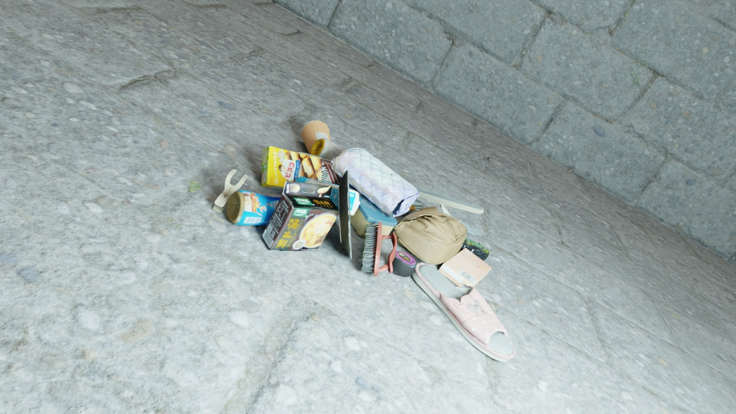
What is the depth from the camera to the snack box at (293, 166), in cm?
118.6
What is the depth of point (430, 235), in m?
1.205
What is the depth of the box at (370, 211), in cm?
122.8
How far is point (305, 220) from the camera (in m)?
0.959
